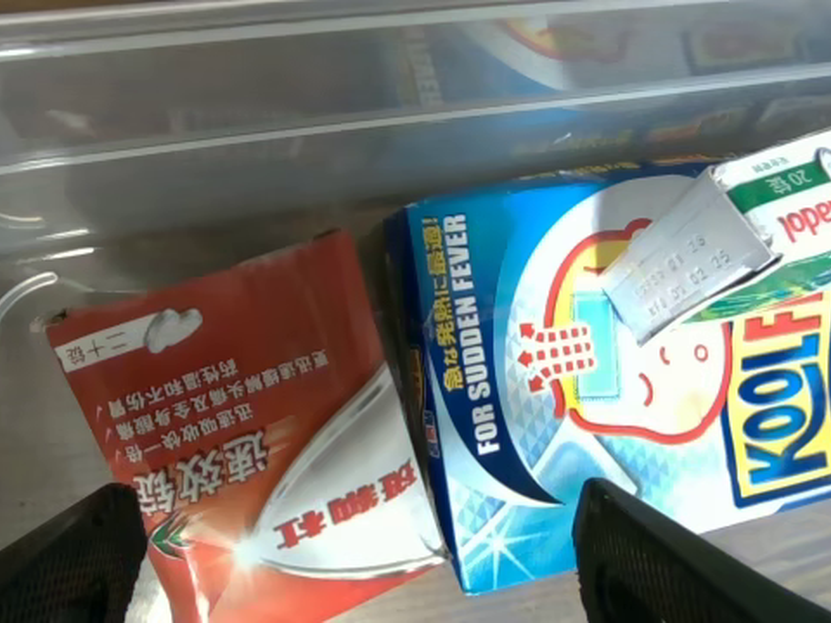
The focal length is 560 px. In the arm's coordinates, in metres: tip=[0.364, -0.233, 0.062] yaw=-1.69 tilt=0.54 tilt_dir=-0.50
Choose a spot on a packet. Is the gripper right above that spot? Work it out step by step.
Packet: at (227, 372)
Spot straight below the gripper: (314, 473)
Gap right in the image ≈ -0.019 m
Gap up in the image ≈ 0.021 m
Image right, in the arm's axes = (cos(yaw), sin(yaw)) = (cos(-1.69), sin(-1.69)) = (-0.119, -0.993)
Image up, in the arm's axes = (-sin(yaw), cos(yaw)) = (0.993, -0.119)
Move = gap right × image right + gap up × image up = -0.019 × (-0.119, -0.993) + 0.021 × (0.993, -0.119) = (0.023, 0.016) m
Target = tip + move = (0.364, -0.233) + (0.023, 0.016) = (0.387, -0.217) m
Length of the move = √(0.023² + 0.016²) = 0.028 m
Lined up (within 0.02 m)? 0.028 ≥ 0.02, so no
